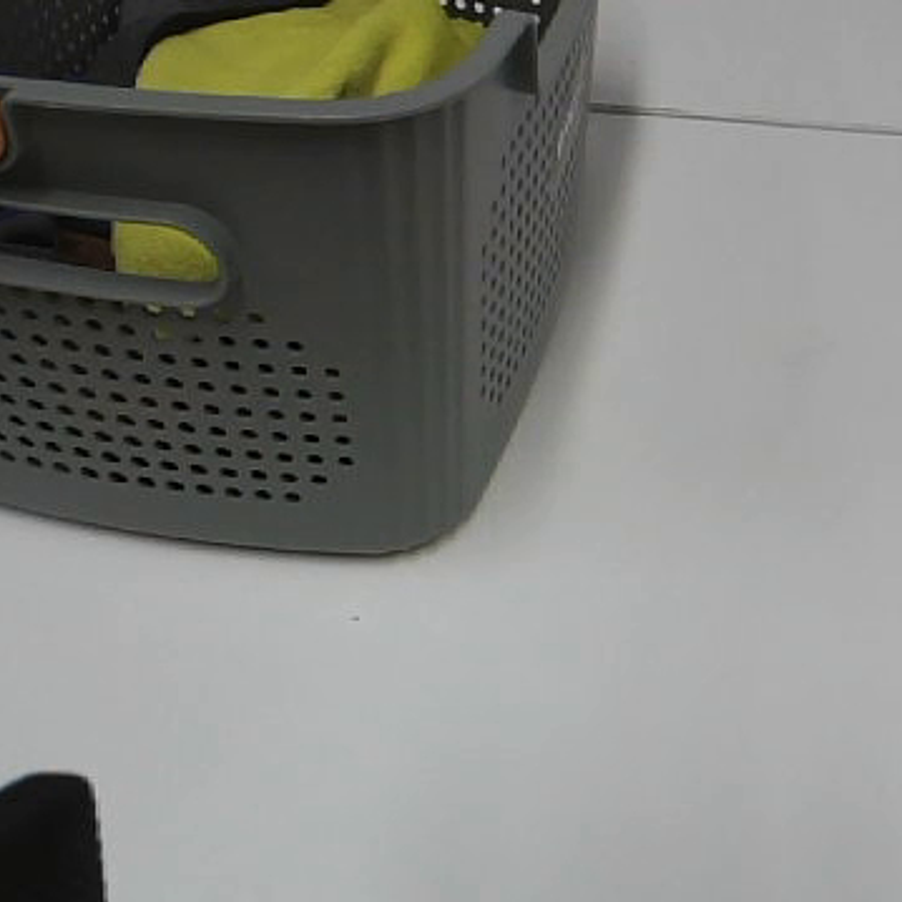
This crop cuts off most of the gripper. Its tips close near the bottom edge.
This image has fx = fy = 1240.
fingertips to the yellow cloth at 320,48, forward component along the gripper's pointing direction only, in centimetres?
42 cm
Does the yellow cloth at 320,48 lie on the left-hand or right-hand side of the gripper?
Left
